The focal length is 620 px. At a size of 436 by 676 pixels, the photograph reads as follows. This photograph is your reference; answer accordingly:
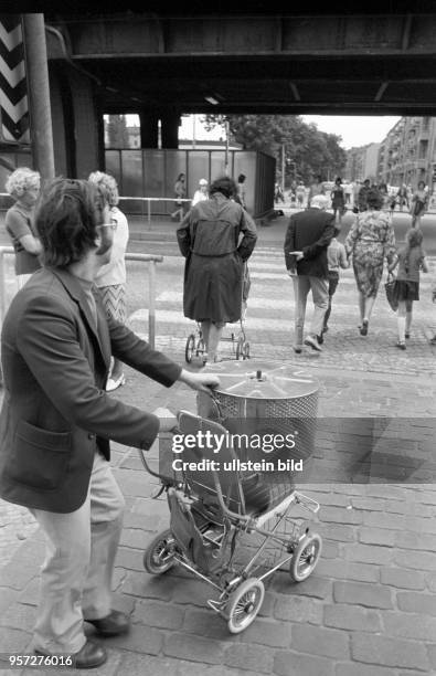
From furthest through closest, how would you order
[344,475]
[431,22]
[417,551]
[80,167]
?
1. [80,167]
2. [431,22]
3. [344,475]
4. [417,551]

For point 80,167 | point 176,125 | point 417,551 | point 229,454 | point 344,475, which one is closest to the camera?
point 229,454

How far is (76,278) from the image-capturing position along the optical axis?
2.19 meters

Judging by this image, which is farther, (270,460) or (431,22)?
(431,22)

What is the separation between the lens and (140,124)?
29.3 m

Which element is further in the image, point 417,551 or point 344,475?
point 344,475

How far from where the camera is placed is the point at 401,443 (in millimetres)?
4797

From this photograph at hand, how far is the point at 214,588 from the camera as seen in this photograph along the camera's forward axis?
9.62 feet

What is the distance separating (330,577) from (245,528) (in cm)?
78

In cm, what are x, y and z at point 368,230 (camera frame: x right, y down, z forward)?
(192, -138, 789)

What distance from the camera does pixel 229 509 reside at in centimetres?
269

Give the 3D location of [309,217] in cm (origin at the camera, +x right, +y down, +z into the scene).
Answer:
(106, -140, 715)

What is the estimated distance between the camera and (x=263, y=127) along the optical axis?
44906 mm

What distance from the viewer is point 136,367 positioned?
2658 mm

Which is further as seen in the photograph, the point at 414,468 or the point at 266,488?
the point at 414,468

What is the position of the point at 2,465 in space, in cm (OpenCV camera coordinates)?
(-77, 46, 220)

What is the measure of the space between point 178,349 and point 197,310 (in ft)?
4.72

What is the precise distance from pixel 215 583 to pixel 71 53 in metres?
16.5

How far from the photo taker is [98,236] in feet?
7.10

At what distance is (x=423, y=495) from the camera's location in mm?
4035

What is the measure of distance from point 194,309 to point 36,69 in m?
2.70

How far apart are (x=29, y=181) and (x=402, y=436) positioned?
355cm

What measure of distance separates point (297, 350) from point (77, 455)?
5.40 meters
